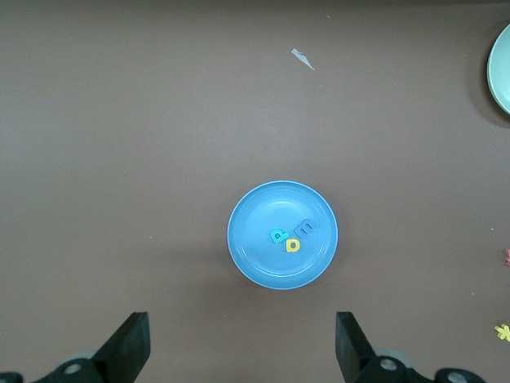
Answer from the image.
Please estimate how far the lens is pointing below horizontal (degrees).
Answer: 87
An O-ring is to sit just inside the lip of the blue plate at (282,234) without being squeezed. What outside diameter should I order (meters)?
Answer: 0.18
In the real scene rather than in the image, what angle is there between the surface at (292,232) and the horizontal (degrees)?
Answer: 4
